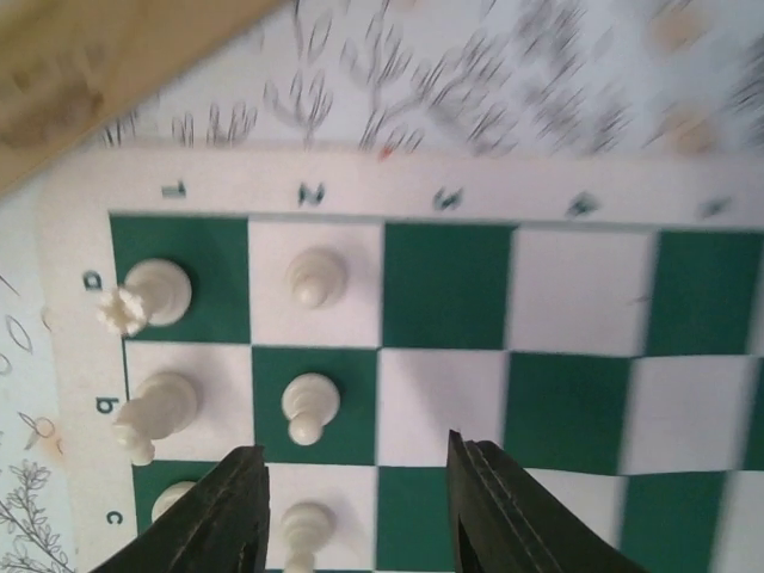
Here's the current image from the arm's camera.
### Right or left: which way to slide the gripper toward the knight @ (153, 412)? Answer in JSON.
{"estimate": "left"}

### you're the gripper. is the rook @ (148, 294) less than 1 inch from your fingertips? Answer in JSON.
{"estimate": false}

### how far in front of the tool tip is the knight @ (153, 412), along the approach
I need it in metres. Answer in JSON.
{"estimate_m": 0.03}

